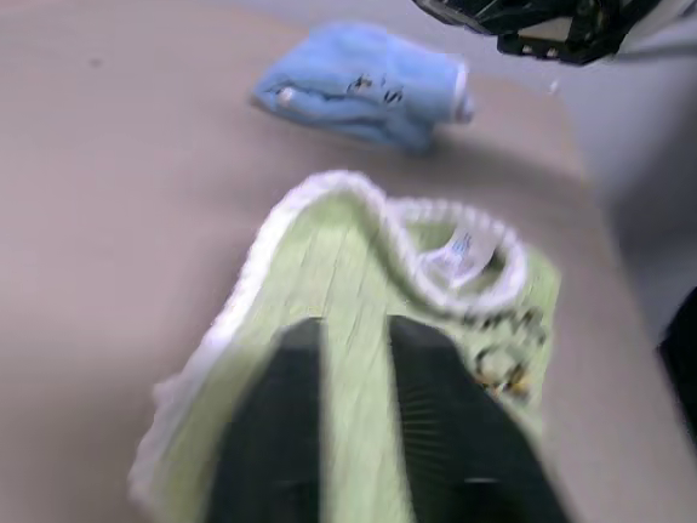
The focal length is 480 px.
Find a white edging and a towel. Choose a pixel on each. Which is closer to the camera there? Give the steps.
White edging: pixel (353, 186), depth ≈ 19.3 cm
Towel: pixel (355, 80), depth ≈ 37.3 cm
Depths: 19.3 < 37.3
Closer to the camera: white edging
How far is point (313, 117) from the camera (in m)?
0.382
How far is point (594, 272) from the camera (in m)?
0.302
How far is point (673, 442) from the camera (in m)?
0.217
